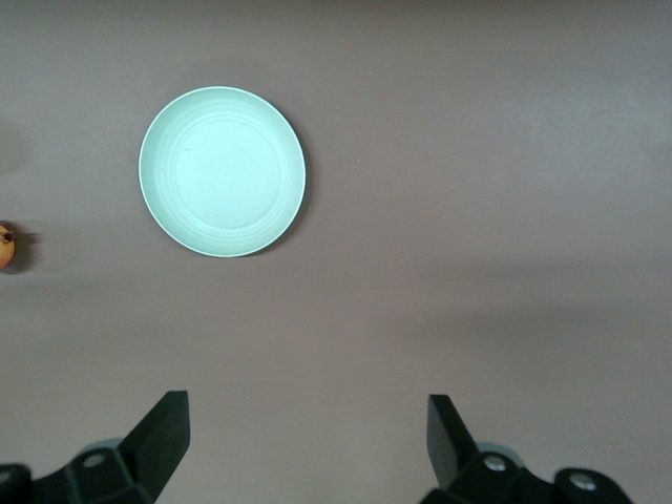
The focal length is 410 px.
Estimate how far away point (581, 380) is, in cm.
60.8
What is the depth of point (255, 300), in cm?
60.2
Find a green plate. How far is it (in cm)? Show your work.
Pixel: (223, 165)
Edge pixels: (222, 87), (222, 256)
Size in the image = 256 - 87 = 169 px
Actual size ≈ 22.9 cm
Depth = focal length × actual size / size in the image = 410 × 22.9 / 169 = 55.6 cm
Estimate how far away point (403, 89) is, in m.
0.548
